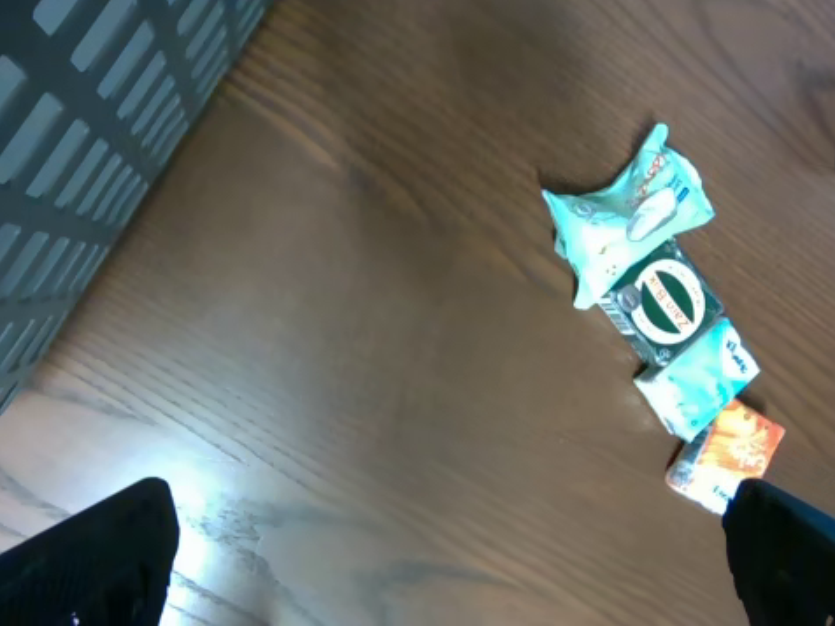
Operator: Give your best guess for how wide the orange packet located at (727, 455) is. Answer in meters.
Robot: 0.051 m
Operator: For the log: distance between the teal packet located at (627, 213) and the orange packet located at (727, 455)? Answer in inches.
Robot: 6.9 in
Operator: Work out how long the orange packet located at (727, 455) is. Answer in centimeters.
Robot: 7.4 cm
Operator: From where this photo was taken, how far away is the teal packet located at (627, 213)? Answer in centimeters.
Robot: 35.8 cm
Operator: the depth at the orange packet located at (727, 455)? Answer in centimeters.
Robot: 37.9 cm
